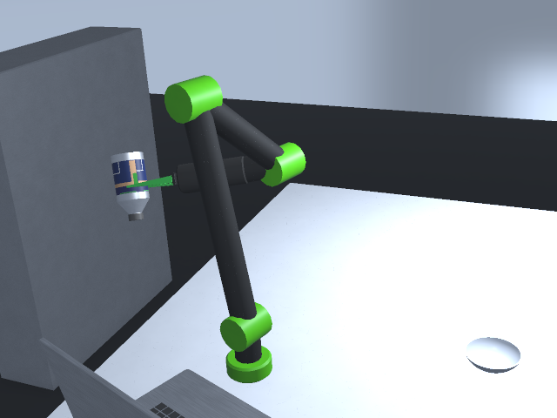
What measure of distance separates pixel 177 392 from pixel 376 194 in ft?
3.502

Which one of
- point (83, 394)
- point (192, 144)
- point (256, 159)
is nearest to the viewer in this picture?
point (83, 394)

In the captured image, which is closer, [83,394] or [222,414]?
[83,394]

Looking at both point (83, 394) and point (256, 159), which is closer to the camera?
point (83, 394)

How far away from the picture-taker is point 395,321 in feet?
5.140

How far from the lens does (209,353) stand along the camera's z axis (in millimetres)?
1496

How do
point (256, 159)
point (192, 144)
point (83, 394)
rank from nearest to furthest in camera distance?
1. point (83, 394)
2. point (192, 144)
3. point (256, 159)

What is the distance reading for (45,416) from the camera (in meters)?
2.430

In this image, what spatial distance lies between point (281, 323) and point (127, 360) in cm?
33.6

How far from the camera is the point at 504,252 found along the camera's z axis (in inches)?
72.14

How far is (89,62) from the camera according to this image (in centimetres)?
252.5

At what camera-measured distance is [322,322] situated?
1.579 meters

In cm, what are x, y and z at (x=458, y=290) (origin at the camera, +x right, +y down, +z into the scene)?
(42.2, 19.1, 167.4)

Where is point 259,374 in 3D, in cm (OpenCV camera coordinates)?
(-3.6, 31.8, 139.0)

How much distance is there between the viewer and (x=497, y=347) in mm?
1437

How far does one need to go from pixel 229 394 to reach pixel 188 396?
0.250 ft

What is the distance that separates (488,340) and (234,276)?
0.538 meters

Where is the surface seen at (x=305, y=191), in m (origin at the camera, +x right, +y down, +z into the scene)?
(0.084, -0.057, 2.280)

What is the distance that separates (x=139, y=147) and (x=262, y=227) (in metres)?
1.016

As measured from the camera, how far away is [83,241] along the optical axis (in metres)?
2.609

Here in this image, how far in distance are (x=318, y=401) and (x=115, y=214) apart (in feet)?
5.358

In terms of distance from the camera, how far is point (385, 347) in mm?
1479
